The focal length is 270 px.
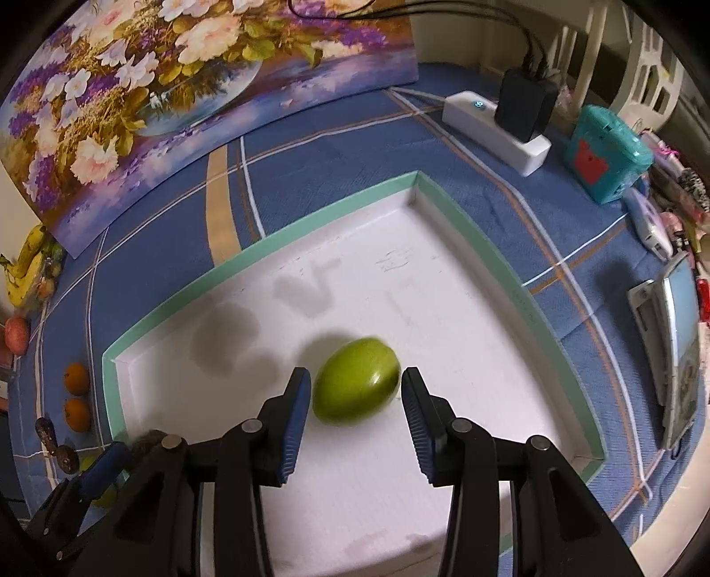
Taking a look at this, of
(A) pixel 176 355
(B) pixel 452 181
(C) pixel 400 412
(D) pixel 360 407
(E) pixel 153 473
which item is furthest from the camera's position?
(B) pixel 452 181

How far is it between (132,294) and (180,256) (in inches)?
2.77

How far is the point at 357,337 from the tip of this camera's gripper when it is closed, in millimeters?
37

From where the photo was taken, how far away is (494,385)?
5.55 inches

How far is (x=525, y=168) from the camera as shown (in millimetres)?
193

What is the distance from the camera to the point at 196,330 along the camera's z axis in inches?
6.95

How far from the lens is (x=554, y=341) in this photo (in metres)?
0.119

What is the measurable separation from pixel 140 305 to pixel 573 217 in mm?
397

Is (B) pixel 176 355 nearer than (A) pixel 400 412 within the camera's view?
No

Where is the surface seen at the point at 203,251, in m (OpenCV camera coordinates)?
(-0.124, -0.044, 0.197)

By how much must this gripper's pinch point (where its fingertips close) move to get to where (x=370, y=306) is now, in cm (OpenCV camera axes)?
(0.9, -3.5, 3.9)

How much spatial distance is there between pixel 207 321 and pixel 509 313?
0.671 ft

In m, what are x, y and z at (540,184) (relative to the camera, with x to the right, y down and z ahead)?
(0.173, -0.111, 0.191)

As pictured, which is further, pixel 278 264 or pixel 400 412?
pixel 278 264

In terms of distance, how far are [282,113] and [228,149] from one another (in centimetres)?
7.8

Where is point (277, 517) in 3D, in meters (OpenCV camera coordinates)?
(-0.047, 0.131, 0.125)

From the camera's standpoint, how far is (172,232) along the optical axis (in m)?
0.215

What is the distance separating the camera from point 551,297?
0.510 feet

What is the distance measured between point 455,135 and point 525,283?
171mm

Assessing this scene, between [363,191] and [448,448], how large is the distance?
0.153 meters

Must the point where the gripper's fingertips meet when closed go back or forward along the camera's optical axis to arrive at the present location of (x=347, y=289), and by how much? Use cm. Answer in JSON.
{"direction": "forward", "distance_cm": 4.5}

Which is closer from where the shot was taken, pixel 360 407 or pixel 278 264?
pixel 360 407

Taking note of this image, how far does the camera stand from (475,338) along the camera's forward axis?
0.153m

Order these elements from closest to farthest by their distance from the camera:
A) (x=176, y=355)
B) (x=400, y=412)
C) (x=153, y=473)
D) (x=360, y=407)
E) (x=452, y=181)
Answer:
(x=153, y=473)
(x=360, y=407)
(x=400, y=412)
(x=176, y=355)
(x=452, y=181)

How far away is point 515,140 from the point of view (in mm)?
183

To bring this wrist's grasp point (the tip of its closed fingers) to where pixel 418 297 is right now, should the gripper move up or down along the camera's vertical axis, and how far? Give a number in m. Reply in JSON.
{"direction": "up", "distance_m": 0.041}

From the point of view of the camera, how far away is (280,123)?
264 millimetres
